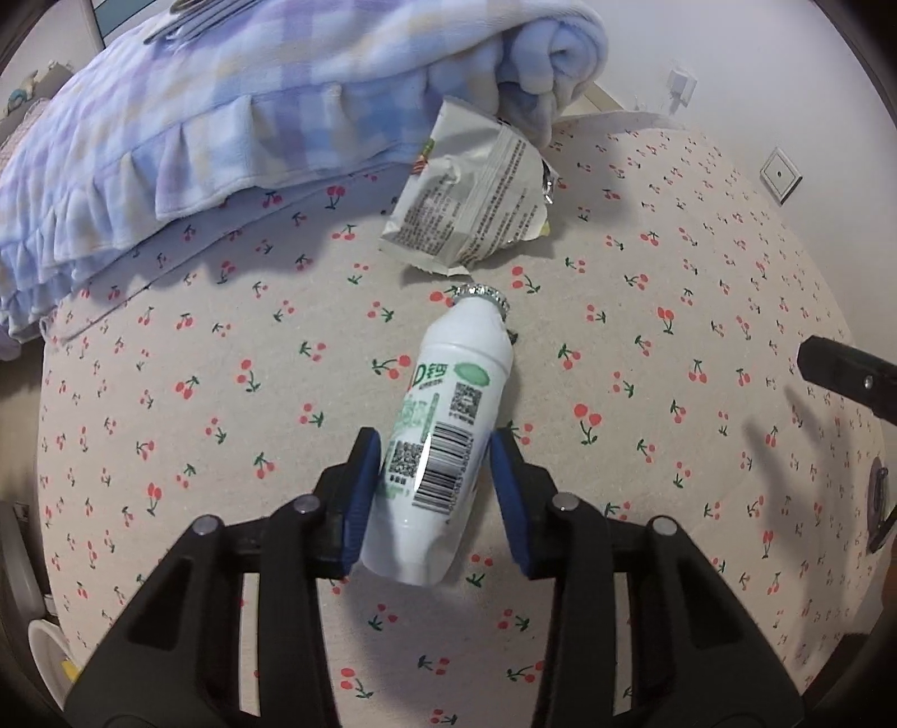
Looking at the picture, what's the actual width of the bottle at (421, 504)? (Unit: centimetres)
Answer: about 2.9 centimetres
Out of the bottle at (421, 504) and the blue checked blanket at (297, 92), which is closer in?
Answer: the bottle
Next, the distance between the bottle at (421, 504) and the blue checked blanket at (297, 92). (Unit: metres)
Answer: about 0.188 metres
